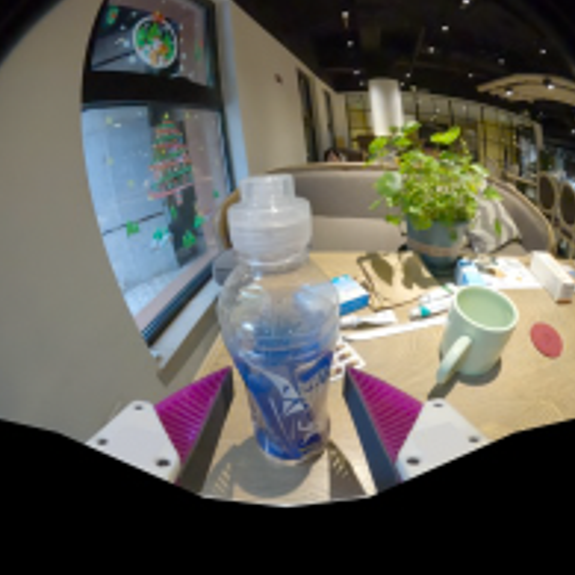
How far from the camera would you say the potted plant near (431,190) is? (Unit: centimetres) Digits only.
37.7
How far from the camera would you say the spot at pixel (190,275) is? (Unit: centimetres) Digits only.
131.7
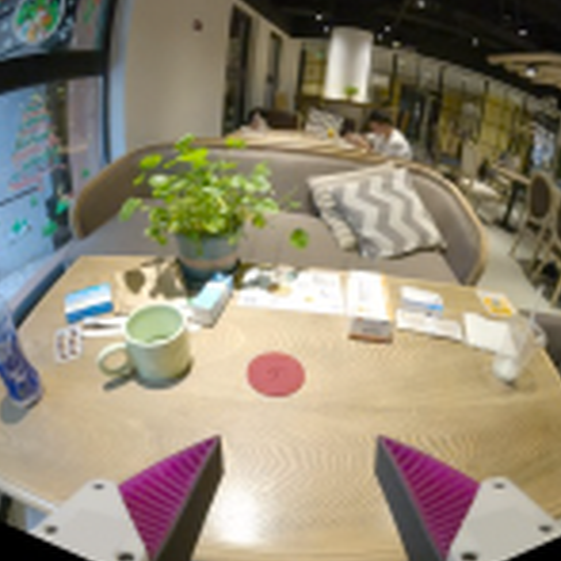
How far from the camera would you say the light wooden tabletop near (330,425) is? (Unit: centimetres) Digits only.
42.8
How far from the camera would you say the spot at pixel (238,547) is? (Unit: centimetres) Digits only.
27.4
